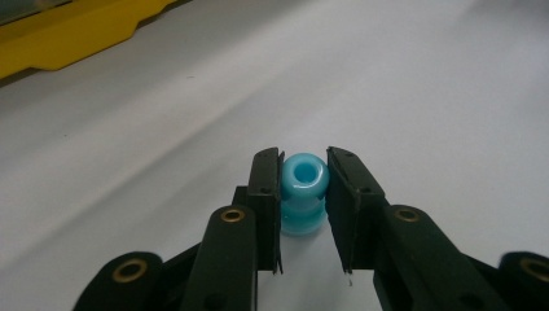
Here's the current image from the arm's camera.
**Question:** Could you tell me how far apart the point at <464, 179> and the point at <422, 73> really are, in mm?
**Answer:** 79 mm

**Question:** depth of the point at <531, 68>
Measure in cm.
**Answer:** 20.0 cm

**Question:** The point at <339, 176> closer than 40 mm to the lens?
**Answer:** no

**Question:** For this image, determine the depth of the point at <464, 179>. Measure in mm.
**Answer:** 148 mm

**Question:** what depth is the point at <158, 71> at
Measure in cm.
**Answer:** 16.9 cm

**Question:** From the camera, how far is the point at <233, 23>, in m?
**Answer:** 0.199 m

